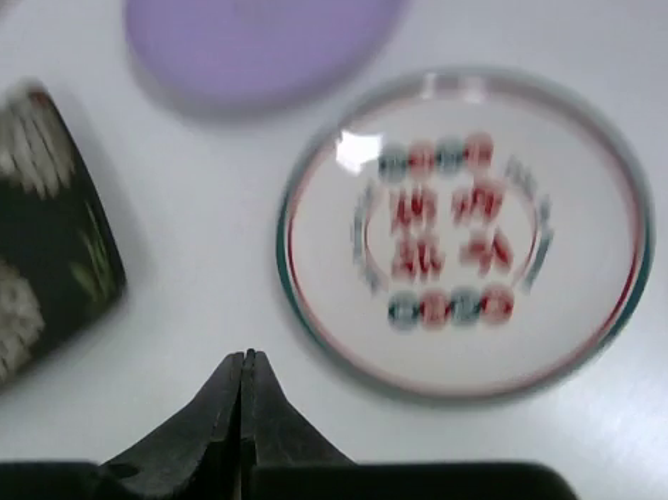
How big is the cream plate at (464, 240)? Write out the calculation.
Real span ≈ 18.9 cm
Opposite edges: (278, 234), (651, 234)
Span in pixels = 651 - 278 = 373 px
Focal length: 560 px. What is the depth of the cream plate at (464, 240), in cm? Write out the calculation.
Depth = focal length * real span / span in pixels = 560 * 18.9 / 373 = 28.4 cm
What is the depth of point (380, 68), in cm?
34.3
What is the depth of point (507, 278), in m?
0.286
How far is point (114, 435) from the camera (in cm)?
31.8
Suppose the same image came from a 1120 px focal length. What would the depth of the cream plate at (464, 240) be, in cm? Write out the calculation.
Depth = focal length * real span / span in pixels = 1120 * 18.9 / 373 = 56.8 cm
